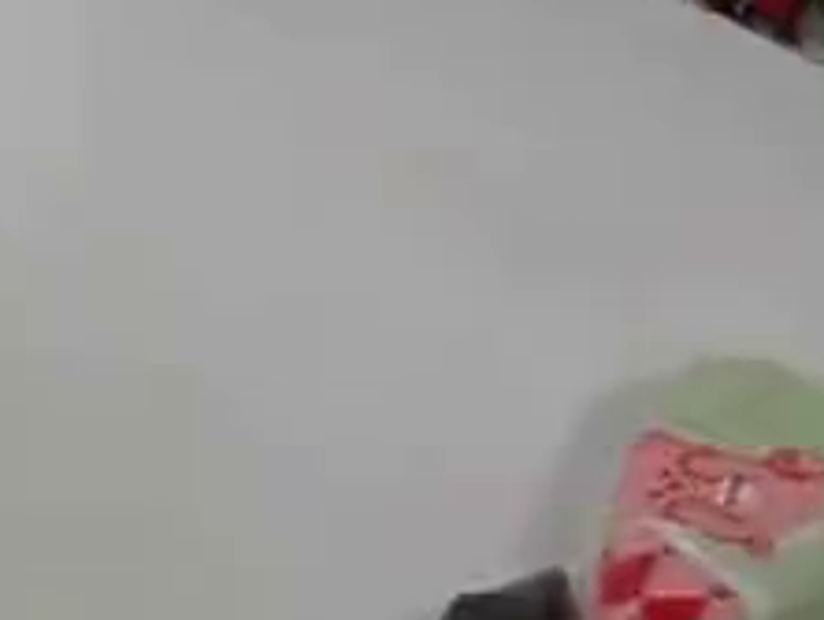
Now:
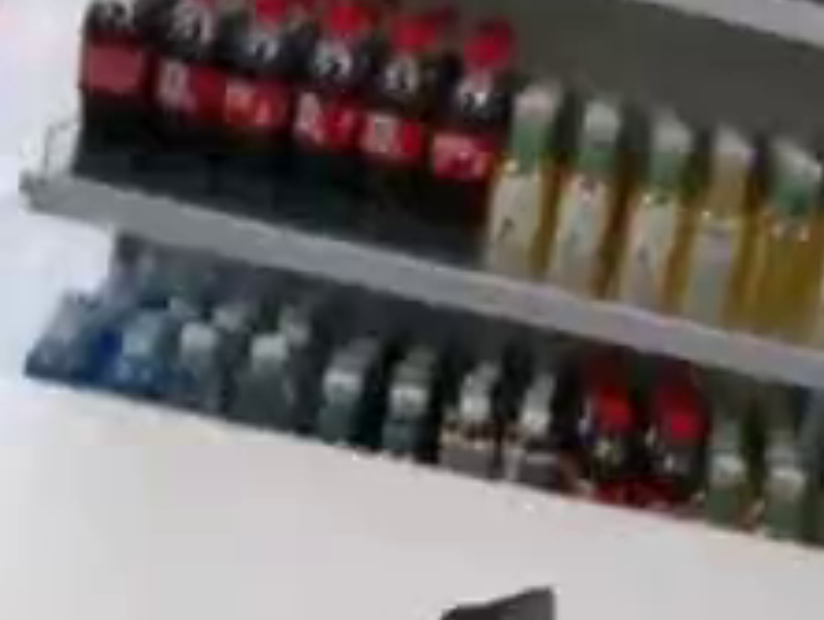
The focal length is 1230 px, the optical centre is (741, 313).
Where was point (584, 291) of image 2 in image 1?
out of view
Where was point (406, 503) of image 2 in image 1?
out of view
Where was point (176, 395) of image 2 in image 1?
out of view
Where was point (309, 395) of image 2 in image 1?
out of view
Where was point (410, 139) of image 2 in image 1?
out of view
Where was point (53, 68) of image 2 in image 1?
out of view
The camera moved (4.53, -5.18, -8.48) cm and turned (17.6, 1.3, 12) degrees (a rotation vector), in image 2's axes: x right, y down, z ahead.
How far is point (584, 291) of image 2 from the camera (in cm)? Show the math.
In image 1: out of view, so can't triangulate
Depth ≈ 131.2 cm
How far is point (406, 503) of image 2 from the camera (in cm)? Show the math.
In image 1: out of view, so can't triangulate
Depth ≈ 56.8 cm
